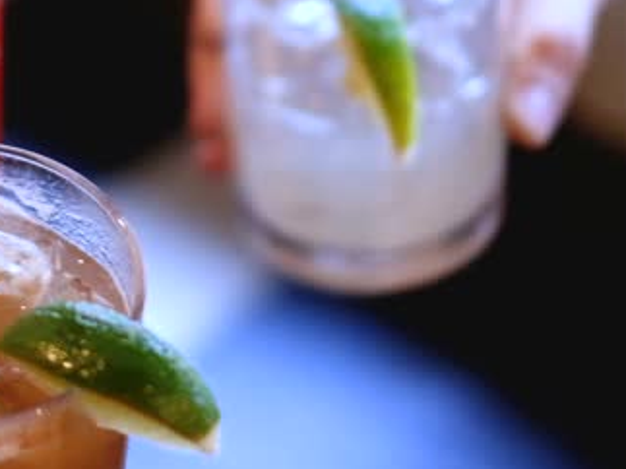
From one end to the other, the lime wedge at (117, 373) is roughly 4.8 cm.
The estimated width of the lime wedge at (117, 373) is 2.2 cm.
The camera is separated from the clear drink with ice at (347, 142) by 73.6 cm.
